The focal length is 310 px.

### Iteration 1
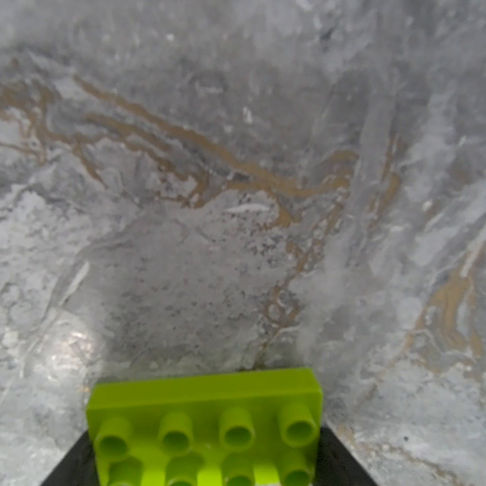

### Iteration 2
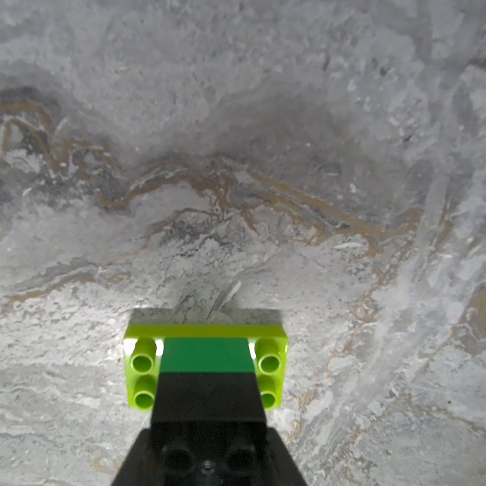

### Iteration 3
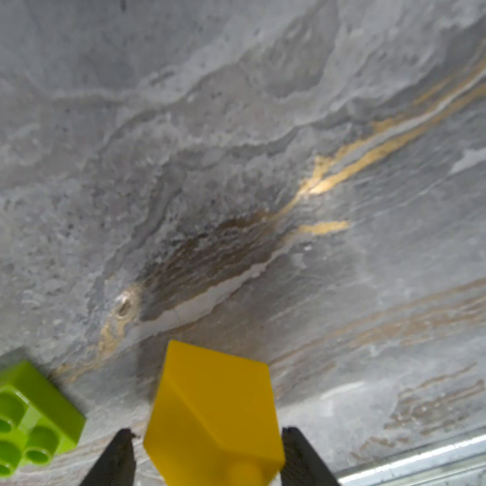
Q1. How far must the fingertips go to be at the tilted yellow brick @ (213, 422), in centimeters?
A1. 2.5

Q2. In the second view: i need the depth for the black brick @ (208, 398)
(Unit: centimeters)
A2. 9.2

